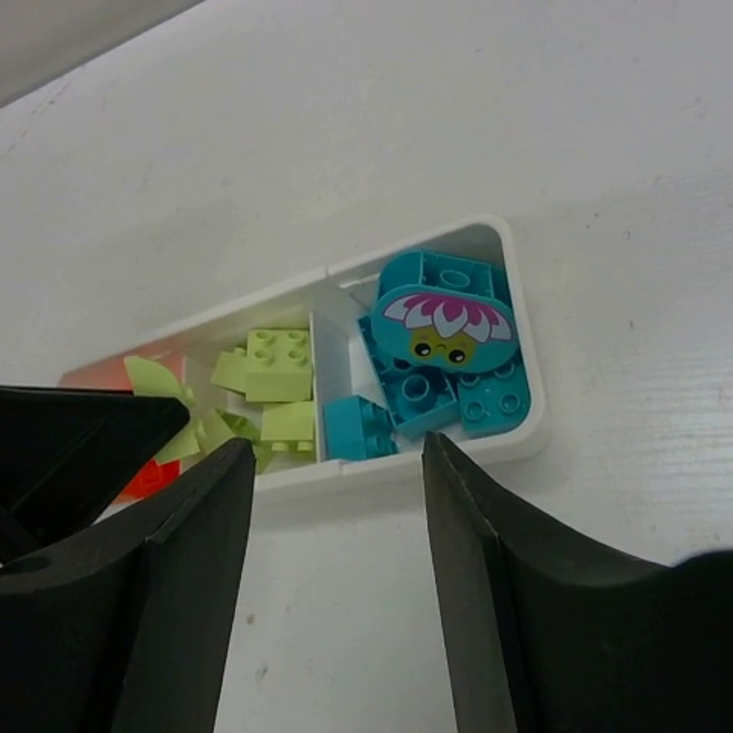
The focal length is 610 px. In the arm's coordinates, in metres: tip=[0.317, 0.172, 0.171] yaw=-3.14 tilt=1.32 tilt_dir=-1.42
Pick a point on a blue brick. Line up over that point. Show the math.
Blue brick: pixel (497, 400)
Going straight down, the gripper lands at: (515, 525)
Error right in the image ≈ 0.004 m
Error up in the image ≈ 0.050 m
Image right, in the arm's axes = (cos(yaw), sin(yaw)) = (cos(-3.14), sin(-3.14)) = (-1.000, -0.002)
Image up, in the arm's axes = (-sin(yaw), cos(yaw)) = (0.002, -1.000)
Move = error right · image right + error up · image up = 0.004 · (-1.000, -0.002) + 0.050 · (0.002, -1.000) = (-0.004, -0.050) m
Goal = tip + move = (0.317, 0.172) + (-0.004, -0.050) = (0.313, 0.122) m
Distance to move = √((-0.004)² + (-0.050)²) = 0.050 m
Lined up already (within 0.02 m)? 0.050 ≥ 0.02, so no
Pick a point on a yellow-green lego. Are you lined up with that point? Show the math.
Yellow-green lego: pixel (280, 351)
Going straight down, the gripper lands at: (515, 525)
Error right in the image ≈ -0.092 m
Error up in the image ≈ 0.084 m
Image right, in the arm's axes = (cos(yaw), sin(yaw)) = (cos(-3.14), sin(-3.14)) = (-1.000, -0.002)
Image up, in the arm's axes = (-sin(yaw), cos(yaw)) = (0.002, -1.000)
Move = error right · image right + error up · image up = -0.092 · (-1.000, -0.002) + 0.084 · (0.002, -1.000) = (0.092, -0.084) m
Goal = tip + move = (0.317, 0.172) + (0.092, -0.084) = (0.409, 0.088) m
Distance to move = √(0.092² + (-0.084)²) = 0.125 m
Lined up (within 0.02 m)? 0.125 ≥ 0.02, so no
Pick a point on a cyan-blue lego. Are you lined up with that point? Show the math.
Cyan-blue lego: pixel (442, 313)
Going straight down, the gripper lands at: (515, 525)
Error right in the image ≈ -0.003 m
Error up in the image ≈ 0.077 m
Image right, in the arm's axes = (cos(yaw), sin(yaw)) = (cos(-3.14), sin(-3.14)) = (-1.000, -0.002)
Image up, in the arm's axes = (-sin(yaw), cos(yaw)) = (0.002, -1.000)
Move = error right · image right + error up · image up = -0.003 · (-1.000, -0.002) + 0.077 · (0.002, -1.000) = (0.003, -0.077) m
Goal = tip + move = (0.317, 0.172) + (0.003, -0.077) = (0.320, 0.095) m
Distance to move = √(0.003² + (-0.077)²) = 0.077 m
Lined up (within 0.02 m)? 0.077 ≥ 0.02, so no
